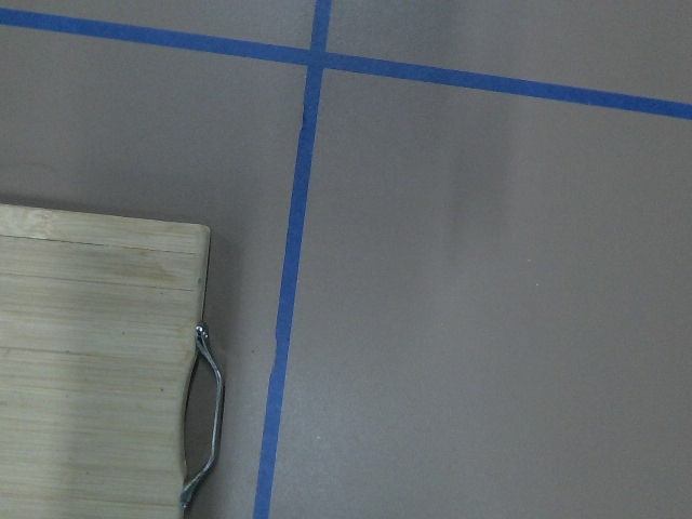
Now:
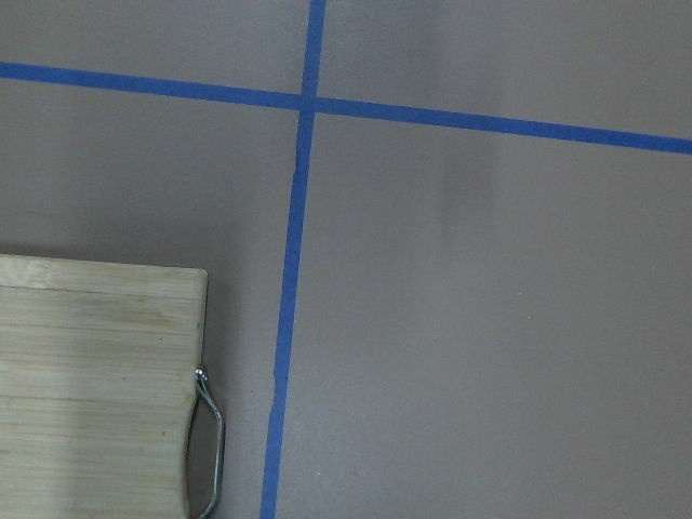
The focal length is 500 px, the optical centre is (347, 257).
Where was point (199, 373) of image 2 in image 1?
[199, 330]
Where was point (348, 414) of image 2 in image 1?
[350, 378]
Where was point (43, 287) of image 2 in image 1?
[44, 237]
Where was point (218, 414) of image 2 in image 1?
[218, 373]
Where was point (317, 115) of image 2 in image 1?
[326, 71]
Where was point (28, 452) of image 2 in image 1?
[25, 404]
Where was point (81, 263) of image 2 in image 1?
[82, 214]
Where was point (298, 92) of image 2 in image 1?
[307, 47]
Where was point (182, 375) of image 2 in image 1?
[182, 331]
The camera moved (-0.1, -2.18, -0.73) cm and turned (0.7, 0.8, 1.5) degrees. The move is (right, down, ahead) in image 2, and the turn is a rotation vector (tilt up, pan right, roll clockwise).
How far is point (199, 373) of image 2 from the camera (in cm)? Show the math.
Same point in image 1: (199, 330)
Lens distortion: small
Without the rotation = (199, 330) rotated by (-0.7, -0.8, -1.5) degrees = (193, 341)
Parallax in y = 341 - 373 = -32 px
Pixels from centre = 341 - 257 = 84 px
Depth = (focal length · move down - pixels from centre · move ahead) / parallax = (500 · (-2.18) - 84 · (-0.73)) / (-32) = (-1090 - (-61.32)) / (-32) = -1028.68 / (-32) = 32.1 cm
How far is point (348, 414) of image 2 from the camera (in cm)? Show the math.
Same point in image 1: (350, 378)
Lens distortion: small
Without the rotation = (350, 378) rotated by (-0.7, -0.8, -1.5) degrees = (346, 384)
Parallax in y = 384 - 414 = -30 px
Pixels from centre = 384 - 257 = 127 px
Depth = (focal length · move down - pixels from centre · move ahead) / parallax = (500 · (-2.18) - 127 · (-0.73)) / (-30) = (-1090 - (-92.71)) / (-30) = -997.29 / (-30) = 33.2 cm
